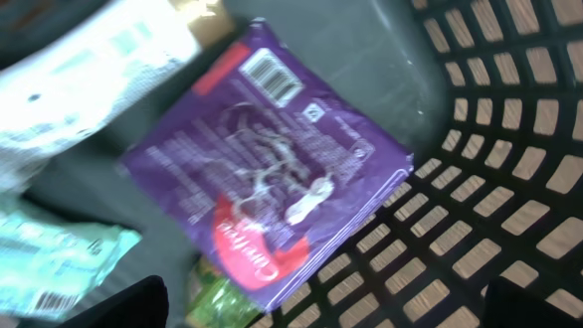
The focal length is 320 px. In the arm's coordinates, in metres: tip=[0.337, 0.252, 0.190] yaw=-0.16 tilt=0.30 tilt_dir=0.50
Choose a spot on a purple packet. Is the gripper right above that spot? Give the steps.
Purple packet: pixel (269, 189)
Spot straight below the gripper: (281, 203)
Error right in the image: about -0.006 m
Error up in the image: about 0.006 m
Image right, in the arm's axes = (cos(yaw), sin(yaw)) = (cos(-0.16), sin(-0.16)) = (0.987, -0.159)
Image up, in the arm's axes = (-sin(yaw), cos(yaw)) = (0.159, 0.987)
Move = error right * image right + error up * image up = -0.006 * (0.987, -0.159) + 0.006 * (0.159, 0.987) = (-0.005, 0.007) m
New position = tip + move = (0.337, 0.252) + (-0.005, 0.007) = (0.332, 0.259) m
Distance to move = sqrt((-0.005)^2 + 0.007^2) = 0.009 m
Lined up (within 0.02 m)? 0.009 < 0.02, so yes
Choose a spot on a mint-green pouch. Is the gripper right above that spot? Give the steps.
Mint-green pouch: pixel (50, 263)
Spot straight below the gripper: (281, 203)
Error right in the image: about -0.144 m
Error up in the image: about -0.052 m
Image right, in the arm's axes = (cos(yaw), sin(yaw)) = (cos(-0.16), sin(-0.16)) = (0.987, -0.159)
Image up, in the arm's axes = (-sin(yaw), cos(yaw)) = (0.159, 0.987)
Move = error right * image right + error up * image up = -0.144 * (0.987, -0.159) + (-0.052) * (0.159, 0.987) = (-0.150, -0.028) m
New position = tip + move = (0.337, 0.252) + (-0.150, -0.028) = (0.187, 0.224) m
Distance to move = sqrt((-0.150)^2 + (-0.028)^2) = 0.153 m
Lined up (within 0.02 m)? 0.153 >= 0.02, so no
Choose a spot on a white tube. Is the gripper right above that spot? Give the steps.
White tube: pixel (81, 69)
Spot straight below the gripper: (281, 203)
Error right in the image: about -0.100 m
Error up in the image: about 0.068 m
Image right, in the arm's axes = (cos(yaw), sin(yaw)) = (cos(-0.16), sin(-0.16)) = (0.987, -0.159)
Image up, in the arm's axes = (-sin(yaw), cos(yaw)) = (0.159, 0.987)
Move = error right * image right + error up * image up = -0.100 * (0.987, -0.159) + 0.068 * (0.159, 0.987) = (-0.088, 0.083) m
New position = tip + move = (0.337, 0.252) + (-0.088, 0.083) = (0.249, 0.335) m
Distance to move = sqrt((-0.088)^2 + 0.083^2) = 0.121 m
Lined up (within 0.02 m)? 0.121 >= 0.02, so no
